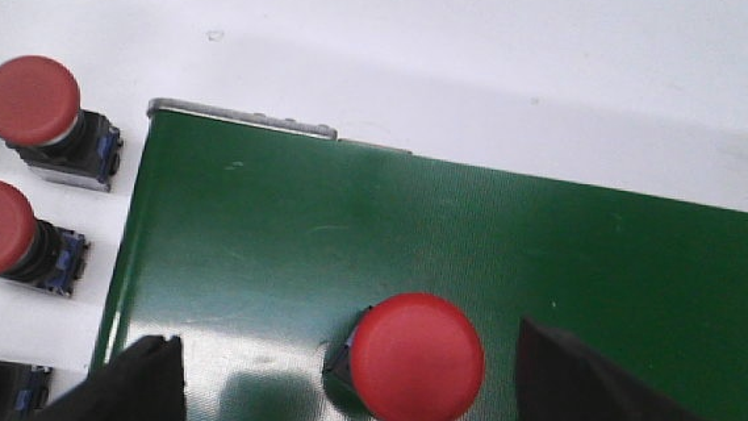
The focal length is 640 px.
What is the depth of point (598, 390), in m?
0.093
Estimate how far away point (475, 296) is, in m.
0.261
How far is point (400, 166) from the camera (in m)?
0.271
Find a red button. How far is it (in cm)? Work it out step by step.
Location: (417, 351)
Edges: (351, 362), (484, 362)
Size in pixels = 484 - 351 = 133 px
Physical size ≈ 3.1 cm
Depth = focal length * physical size / size in pixels = 640 * 3.1 / 133 = 14.9 cm
